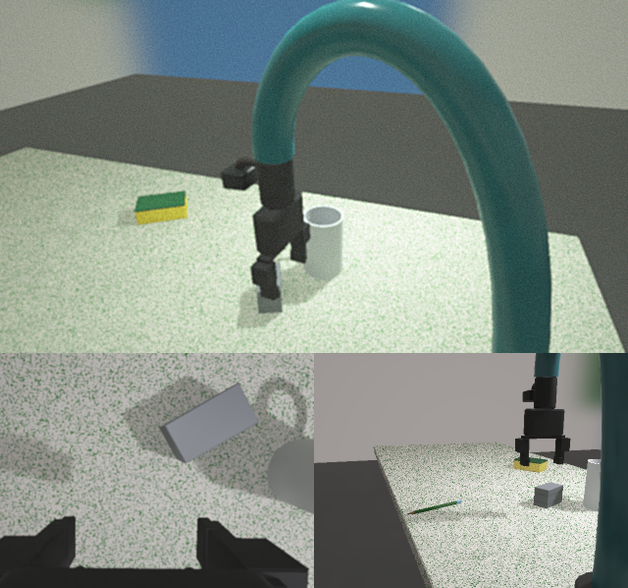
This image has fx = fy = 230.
Input: What is the true 3D distance from the block located at (209, 424) to the surface at (30, 424)? Roughly is fine.
Output: 18 cm
Input: Is the distance from the camera to the block located at (209, 424) smaller than the distance from the camera to the surface at (1, 495)? Reply YES or NO.
Output: YES
Input: Please estimate how far the surface at (214, 473) lies from the surface at (1, 495). Roughly is fine.
Output: 23 cm
Input: Depth estimate for the surface at (214, 473), please. Roughly is fine.
Output: 26 cm
